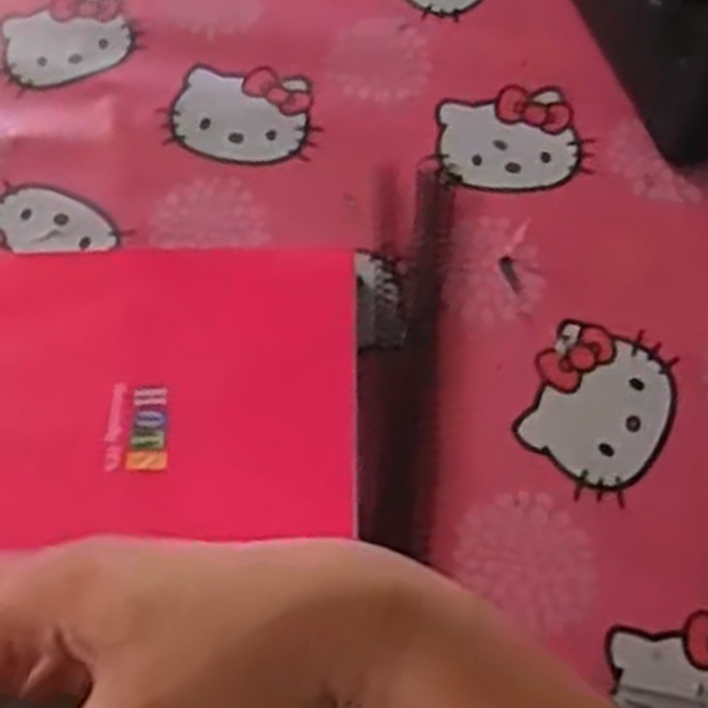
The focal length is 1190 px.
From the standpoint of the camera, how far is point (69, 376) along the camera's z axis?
0.584 meters

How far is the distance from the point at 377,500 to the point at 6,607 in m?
0.276

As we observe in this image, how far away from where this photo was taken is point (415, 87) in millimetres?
696

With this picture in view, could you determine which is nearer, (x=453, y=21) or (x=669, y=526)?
(x=669, y=526)

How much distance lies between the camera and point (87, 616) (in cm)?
31.1

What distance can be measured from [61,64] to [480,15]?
257mm

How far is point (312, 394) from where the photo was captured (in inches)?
22.69

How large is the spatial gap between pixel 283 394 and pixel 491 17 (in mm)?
295

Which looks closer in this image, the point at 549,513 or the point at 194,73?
the point at 549,513

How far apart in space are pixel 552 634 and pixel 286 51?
378mm

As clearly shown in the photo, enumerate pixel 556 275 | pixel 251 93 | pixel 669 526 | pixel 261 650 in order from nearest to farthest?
1. pixel 261 650
2. pixel 669 526
3. pixel 556 275
4. pixel 251 93

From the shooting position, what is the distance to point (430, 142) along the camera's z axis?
0.676 metres

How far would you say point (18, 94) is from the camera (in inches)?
27.59

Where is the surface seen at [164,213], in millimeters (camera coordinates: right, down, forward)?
(-105, -78, 657)

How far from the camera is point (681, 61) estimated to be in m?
0.634

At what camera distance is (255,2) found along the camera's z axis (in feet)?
2.405

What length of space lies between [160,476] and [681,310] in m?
0.281

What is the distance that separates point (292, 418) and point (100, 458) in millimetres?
93

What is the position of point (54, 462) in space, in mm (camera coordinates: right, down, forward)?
(-142, 51, 559)

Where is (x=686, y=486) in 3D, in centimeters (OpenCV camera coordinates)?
(15.9, 6.3, 57.5)

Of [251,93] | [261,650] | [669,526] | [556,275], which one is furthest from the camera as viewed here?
[251,93]

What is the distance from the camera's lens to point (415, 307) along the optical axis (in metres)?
0.622
